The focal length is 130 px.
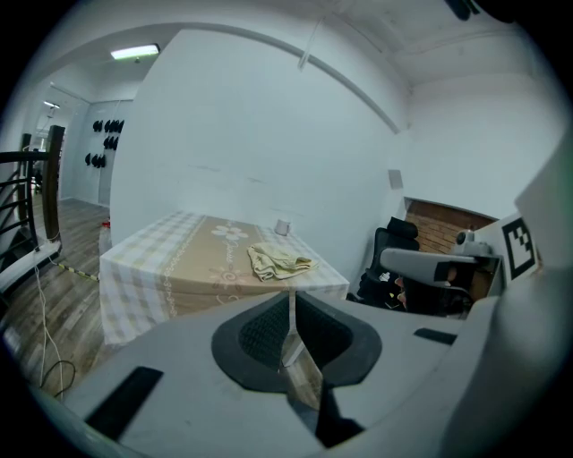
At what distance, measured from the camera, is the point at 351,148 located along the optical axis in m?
0.957

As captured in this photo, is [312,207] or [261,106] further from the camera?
[312,207]

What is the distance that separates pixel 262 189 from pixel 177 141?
60.7 centimetres

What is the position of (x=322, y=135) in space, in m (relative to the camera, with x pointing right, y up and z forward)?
(0.259, 0.676, 0.851)

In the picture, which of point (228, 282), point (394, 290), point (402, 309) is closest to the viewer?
point (228, 282)

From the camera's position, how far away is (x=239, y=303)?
0.083 m

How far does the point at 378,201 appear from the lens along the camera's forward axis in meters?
1.239

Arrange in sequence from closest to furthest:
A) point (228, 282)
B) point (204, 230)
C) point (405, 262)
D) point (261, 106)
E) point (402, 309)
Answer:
point (405, 262)
point (228, 282)
point (204, 230)
point (261, 106)
point (402, 309)

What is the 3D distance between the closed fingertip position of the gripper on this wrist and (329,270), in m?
0.482

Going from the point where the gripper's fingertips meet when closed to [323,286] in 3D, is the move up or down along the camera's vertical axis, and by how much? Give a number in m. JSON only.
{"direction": "down", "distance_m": 0.141}

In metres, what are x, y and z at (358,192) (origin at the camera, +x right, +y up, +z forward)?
(0.644, 0.322, 1.114)

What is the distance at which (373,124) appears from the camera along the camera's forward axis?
951 millimetres

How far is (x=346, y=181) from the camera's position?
103.3 centimetres

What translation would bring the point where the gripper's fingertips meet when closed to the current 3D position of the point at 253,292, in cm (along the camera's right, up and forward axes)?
(-9.4, -11.3, 21.8)

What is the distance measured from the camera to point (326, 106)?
0.782m

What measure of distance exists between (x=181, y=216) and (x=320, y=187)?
3.068ft

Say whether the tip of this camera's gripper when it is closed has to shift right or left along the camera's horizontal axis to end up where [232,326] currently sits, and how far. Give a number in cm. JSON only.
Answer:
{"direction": "left", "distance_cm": 3.5}

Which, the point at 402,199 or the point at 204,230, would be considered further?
the point at 402,199

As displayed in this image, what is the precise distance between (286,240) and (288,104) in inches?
35.35

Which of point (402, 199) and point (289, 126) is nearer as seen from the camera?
point (289, 126)

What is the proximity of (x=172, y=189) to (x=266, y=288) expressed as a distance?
2.669 ft

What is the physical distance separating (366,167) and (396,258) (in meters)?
1.264

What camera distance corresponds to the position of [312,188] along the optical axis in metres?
0.957

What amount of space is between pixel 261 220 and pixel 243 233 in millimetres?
243

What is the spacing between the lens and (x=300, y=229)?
1027 millimetres

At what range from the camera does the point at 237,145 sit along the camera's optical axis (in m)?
0.710

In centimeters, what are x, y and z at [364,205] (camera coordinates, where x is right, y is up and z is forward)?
(74.7, 22.3, 118.5)
